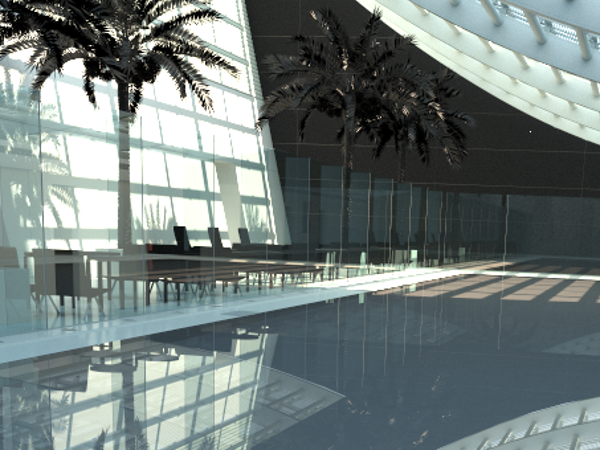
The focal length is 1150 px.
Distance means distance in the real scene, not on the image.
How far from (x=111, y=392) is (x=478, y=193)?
33.8m

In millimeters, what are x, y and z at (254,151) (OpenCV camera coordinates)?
(-772, -1224, 21529)

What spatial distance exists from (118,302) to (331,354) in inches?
164

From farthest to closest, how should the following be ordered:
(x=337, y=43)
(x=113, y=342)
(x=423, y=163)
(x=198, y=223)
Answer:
(x=423, y=163)
(x=337, y=43)
(x=198, y=223)
(x=113, y=342)

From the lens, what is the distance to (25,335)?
13.3 metres

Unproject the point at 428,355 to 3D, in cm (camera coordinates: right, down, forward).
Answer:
(144, 141, 1309)

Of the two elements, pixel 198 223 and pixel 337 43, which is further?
pixel 337 43

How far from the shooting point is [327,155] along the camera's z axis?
148ft

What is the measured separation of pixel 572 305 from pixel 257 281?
6.81 m

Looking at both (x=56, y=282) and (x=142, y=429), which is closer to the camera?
(x=142, y=429)

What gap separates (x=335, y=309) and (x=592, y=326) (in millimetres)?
4415

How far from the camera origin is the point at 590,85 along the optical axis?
98.9 ft

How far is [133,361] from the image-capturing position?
1153cm

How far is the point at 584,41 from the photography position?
2208 centimetres

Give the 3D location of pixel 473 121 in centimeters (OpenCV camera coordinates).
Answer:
(583, -339, 4073)

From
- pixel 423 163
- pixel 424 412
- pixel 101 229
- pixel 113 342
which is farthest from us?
pixel 423 163

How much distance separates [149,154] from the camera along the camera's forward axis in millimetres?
17023

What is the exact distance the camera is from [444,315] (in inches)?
769

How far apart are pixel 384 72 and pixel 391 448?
26.2 m

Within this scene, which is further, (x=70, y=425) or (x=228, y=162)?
(x=228, y=162)

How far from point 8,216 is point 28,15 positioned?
8160 millimetres

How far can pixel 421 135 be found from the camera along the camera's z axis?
40.6 meters

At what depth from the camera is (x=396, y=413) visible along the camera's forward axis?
28.7ft
